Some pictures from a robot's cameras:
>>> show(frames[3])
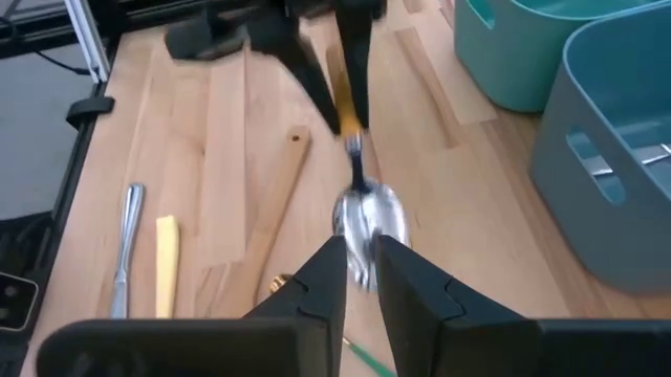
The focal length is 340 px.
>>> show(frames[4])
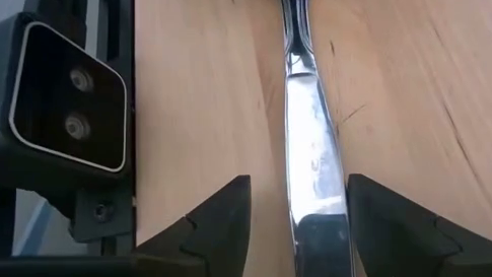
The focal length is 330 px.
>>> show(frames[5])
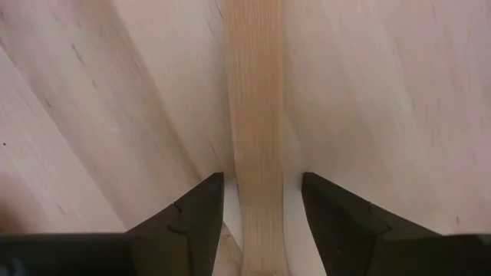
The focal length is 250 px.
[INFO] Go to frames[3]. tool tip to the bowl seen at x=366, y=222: 8 centimetres
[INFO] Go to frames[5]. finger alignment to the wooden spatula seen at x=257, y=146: 1 centimetre to the left and 2 centimetres up
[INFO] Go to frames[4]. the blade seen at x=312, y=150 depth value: 11 centimetres
